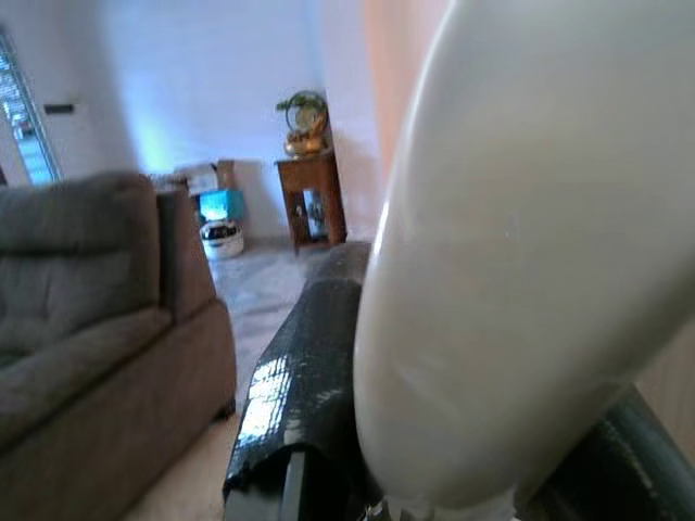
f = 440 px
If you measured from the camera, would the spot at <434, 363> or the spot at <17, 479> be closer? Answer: Of the spot at <434, 363> and the spot at <17, 479>, the lower depth value goes to the spot at <434, 363>.
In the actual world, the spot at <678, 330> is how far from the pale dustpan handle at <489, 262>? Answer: The distance of the spot at <678, 330> from the pale dustpan handle at <489, 262> is about 28 mm.
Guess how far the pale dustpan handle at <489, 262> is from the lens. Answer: From the lens, the pale dustpan handle at <489, 262> is about 59 mm away.
